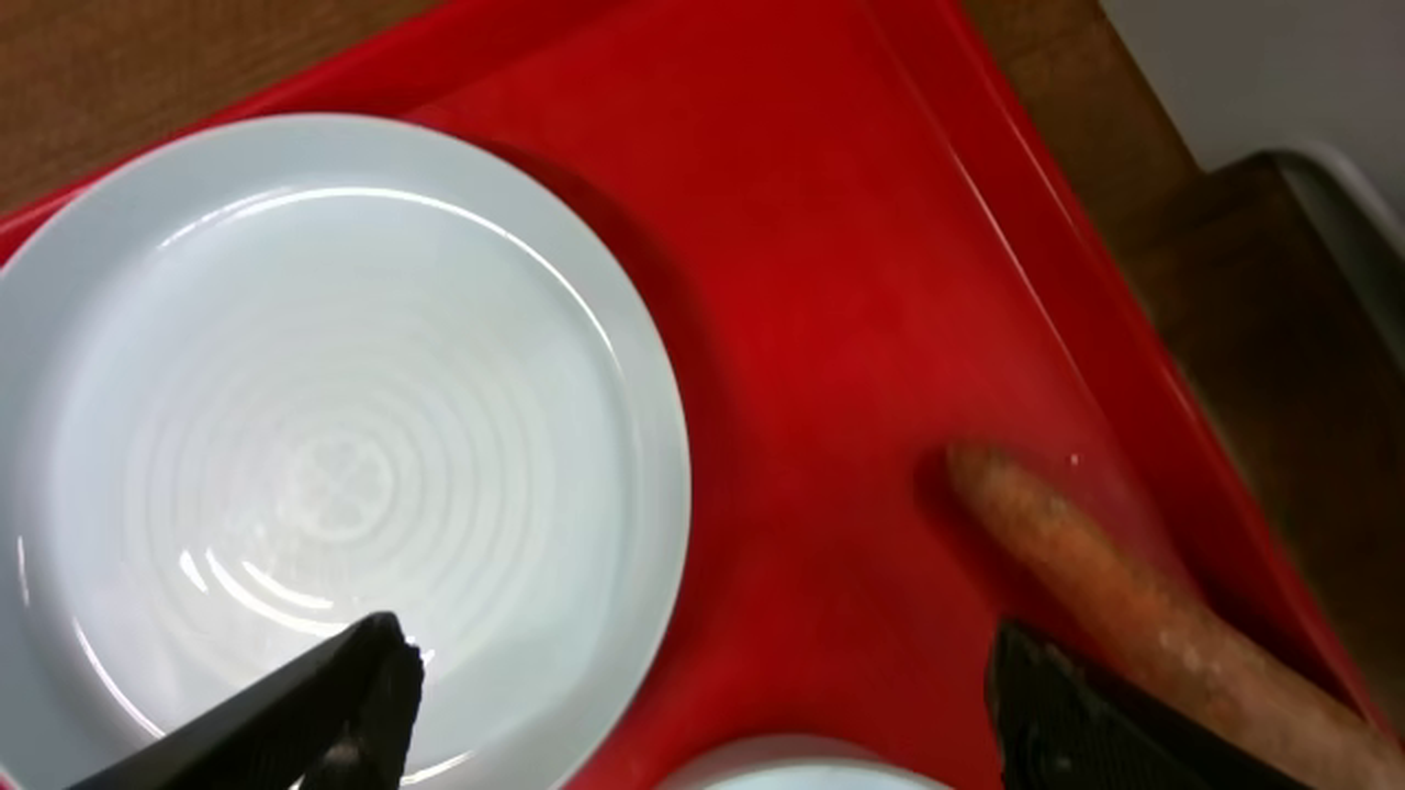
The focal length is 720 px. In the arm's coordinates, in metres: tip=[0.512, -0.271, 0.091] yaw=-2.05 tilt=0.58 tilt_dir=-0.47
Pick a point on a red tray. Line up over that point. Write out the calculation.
Red tray: pixel (787, 145)
Spot straight below the gripper: (701, 570)
Offset right in the picture: about 0.024 m
Offset up in the picture: about 0.117 m
Picture right, in the arm's axes = (cos(yaw), sin(yaw)) = (cos(-2.05), sin(-2.05)) = (-0.461, -0.887)
Picture up, in the arm's axes = (-sin(yaw), cos(yaw)) = (0.887, -0.461)
Move = offset right * picture right + offset up * picture up = 0.024 * (-0.461, -0.887) + 0.117 * (0.887, -0.461) = (0.093, -0.075) m
Goal = tip + move = (0.512, -0.271) + (0.093, -0.075) = (0.605, -0.346) m
Length of the move = sqrt(0.093^2 + (-0.075)^2) = 0.119 m
Lined up to begin with (within 0.02 m)? 0.119 >= 0.02, so no
